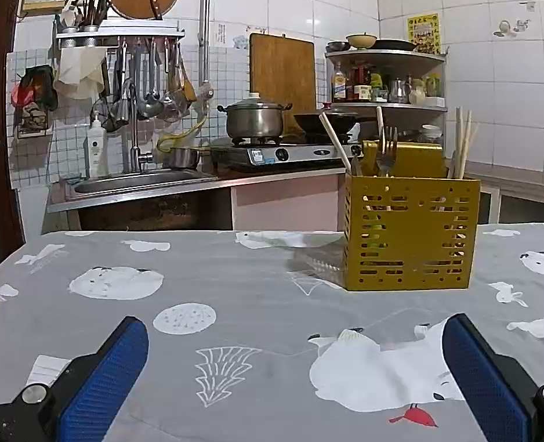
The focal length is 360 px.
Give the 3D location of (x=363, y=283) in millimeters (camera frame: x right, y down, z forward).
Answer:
(103, 71, 393)

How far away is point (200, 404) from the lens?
0.728 ft

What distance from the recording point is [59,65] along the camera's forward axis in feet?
3.69

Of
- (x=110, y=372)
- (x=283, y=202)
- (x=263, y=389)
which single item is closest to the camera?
(x=110, y=372)

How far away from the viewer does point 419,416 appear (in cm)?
19.8

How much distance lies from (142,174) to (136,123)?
0.781 feet

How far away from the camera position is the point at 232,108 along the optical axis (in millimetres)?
1446

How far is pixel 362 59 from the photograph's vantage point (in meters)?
1.98

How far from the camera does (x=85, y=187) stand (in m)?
1.16

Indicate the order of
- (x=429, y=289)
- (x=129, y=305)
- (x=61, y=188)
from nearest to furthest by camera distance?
(x=129, y=305), (x=429, y=289), (x=61, y=188)

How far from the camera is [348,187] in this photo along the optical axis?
383 millimetres

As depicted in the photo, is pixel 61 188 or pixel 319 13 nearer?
pixel 61 188

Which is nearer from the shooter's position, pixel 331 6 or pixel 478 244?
pixel 478 244

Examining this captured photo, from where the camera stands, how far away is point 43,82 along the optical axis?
1.16m

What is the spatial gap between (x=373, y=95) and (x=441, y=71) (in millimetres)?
494

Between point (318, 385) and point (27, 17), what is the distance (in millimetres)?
1726

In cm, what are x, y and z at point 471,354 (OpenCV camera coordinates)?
(5.5, 3.8, 8.4)

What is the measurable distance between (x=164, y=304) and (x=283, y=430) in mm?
206

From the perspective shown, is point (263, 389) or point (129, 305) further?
point (129, 305)

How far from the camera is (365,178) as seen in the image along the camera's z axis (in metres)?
0.36

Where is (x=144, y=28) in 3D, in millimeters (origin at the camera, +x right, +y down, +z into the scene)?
(-578, -850, 1362)

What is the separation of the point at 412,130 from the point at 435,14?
81.3 cm

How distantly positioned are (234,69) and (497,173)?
1391 mm
